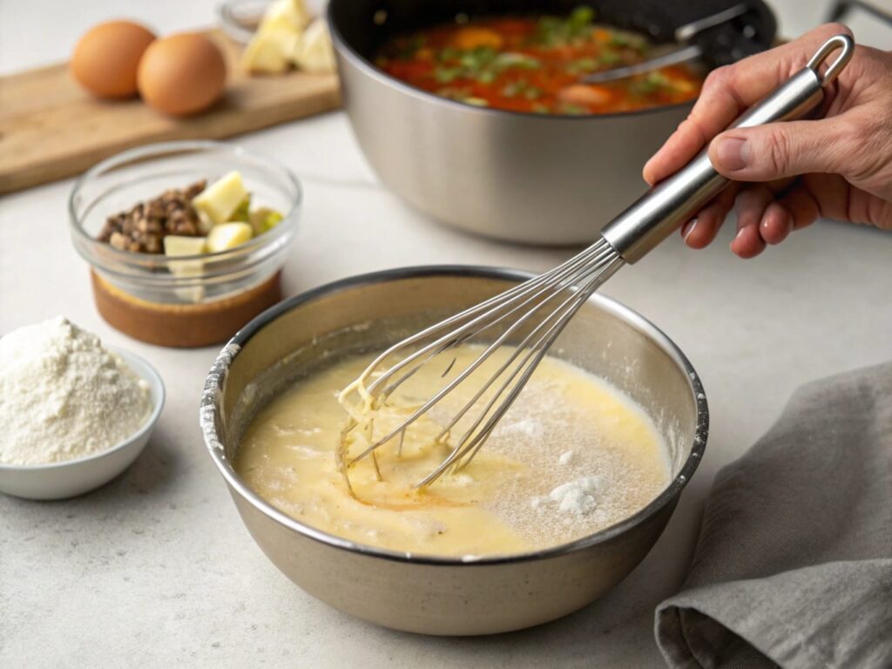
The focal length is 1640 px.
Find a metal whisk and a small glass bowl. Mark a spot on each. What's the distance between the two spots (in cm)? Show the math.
Metal whisk: at (565, 288), depth ≈ 67.1 cm
Small glass bowl: at (183, 280), depth ≈ 76.4 cm
Difference in the image plane ≈ 17.2 cm
Depth difference = 76.4 − 67.1 = 9.3 cm
Straight-line distance = √(difference in the image plane² + depth difference²) = √(17.2² + 9.3²) = 19.6 cm
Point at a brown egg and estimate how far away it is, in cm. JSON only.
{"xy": [181, 74], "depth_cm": 91.0}
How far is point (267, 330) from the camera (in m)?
0.695
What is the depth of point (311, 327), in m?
0.719
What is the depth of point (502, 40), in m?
0.936
